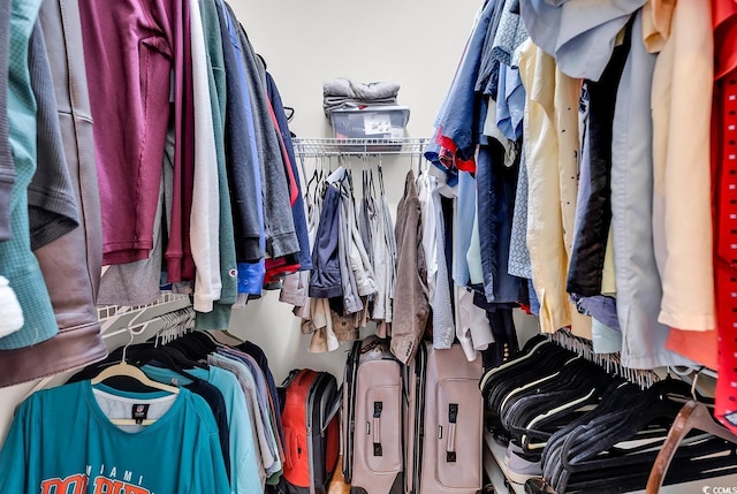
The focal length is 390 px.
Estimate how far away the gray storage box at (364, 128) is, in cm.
179.3
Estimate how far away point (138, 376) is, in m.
1.147
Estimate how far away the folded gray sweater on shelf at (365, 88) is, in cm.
181.3
